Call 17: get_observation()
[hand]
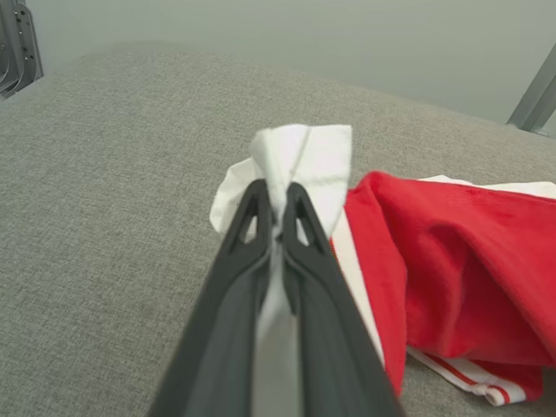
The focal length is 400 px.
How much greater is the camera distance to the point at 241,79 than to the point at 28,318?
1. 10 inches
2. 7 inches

2.

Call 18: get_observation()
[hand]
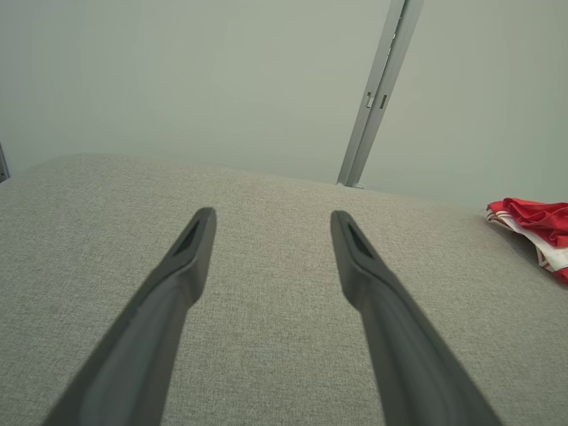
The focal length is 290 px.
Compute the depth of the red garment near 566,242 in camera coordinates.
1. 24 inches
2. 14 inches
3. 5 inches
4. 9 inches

2.

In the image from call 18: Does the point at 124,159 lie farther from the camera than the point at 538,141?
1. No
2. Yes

1.

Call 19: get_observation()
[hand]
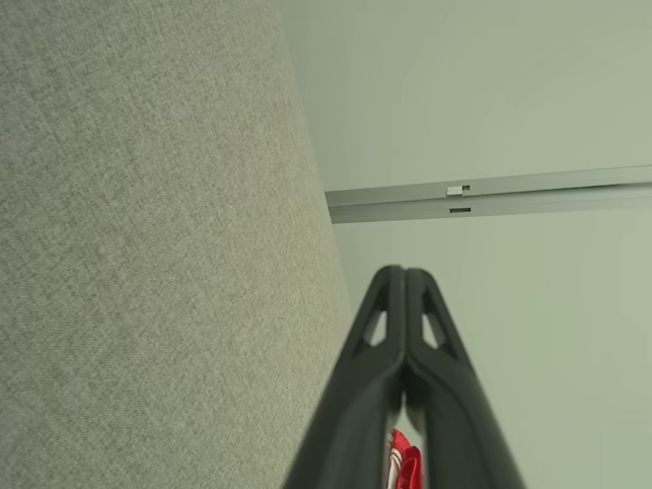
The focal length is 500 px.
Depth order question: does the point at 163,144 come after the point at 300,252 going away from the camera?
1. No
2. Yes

1.

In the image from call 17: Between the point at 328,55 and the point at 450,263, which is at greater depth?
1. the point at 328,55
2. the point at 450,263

1.

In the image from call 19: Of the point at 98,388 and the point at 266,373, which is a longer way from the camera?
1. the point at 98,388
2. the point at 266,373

2.

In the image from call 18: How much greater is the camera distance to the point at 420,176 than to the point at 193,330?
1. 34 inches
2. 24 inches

2.

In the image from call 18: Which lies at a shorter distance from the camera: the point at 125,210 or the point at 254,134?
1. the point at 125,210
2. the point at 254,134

1.

